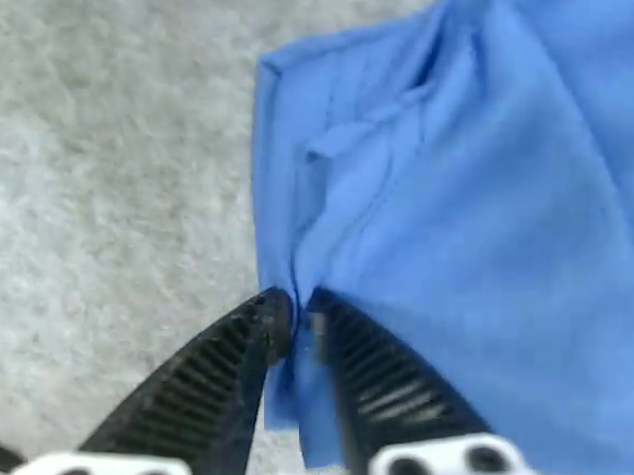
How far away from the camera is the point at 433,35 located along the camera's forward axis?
0.095 metres

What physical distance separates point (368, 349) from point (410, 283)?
0.084ft

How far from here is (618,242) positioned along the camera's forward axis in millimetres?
112

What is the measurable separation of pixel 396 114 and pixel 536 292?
57 millimetres

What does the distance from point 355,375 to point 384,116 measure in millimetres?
53

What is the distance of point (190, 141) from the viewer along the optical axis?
0.362 ft

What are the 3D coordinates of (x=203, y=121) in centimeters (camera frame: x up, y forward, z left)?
(2.5, 10.8, 2.5)

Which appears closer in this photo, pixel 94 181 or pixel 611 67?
pixel 611 67

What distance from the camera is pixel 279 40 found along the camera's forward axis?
9.8 centimetres

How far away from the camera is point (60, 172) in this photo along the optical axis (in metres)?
0.117

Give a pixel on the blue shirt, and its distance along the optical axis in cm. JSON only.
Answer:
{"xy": [500, 199], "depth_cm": 11.1}

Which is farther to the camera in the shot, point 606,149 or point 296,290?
point 296,290

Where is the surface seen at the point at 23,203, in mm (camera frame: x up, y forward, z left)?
(8, 122, 72)

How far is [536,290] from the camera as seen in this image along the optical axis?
12.1cm

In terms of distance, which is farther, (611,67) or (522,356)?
(522,356)

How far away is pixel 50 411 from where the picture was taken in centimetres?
16.1

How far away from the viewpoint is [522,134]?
10.3 cm

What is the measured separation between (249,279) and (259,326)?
1.9cm
